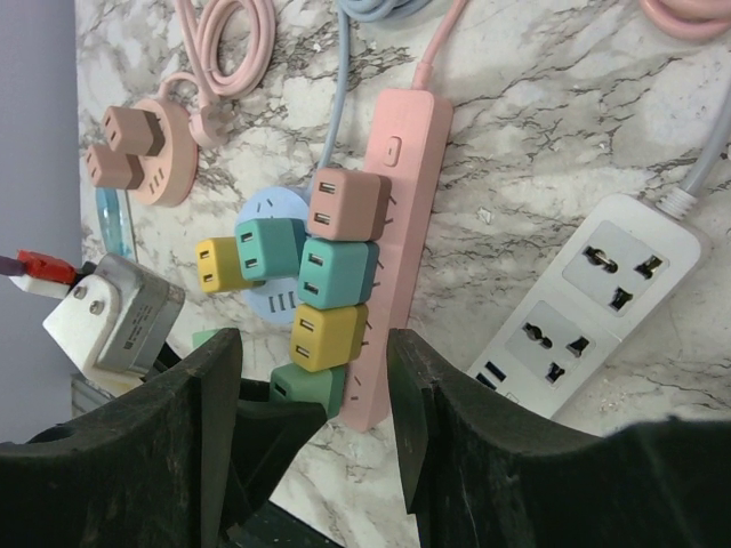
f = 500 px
<question>After the plug at <350, 196> and the white power strip at <632, 254> trade places, the plug at <350, 196> ends up on which side of where it started in the image, right or left?</question>
<answer>right</answer>
<question>Reading the objects left to right like words in a sentence, does the white power strip at <632, 254> come before or after the plug at <350, 196>?</question>
<answer>after</answer>
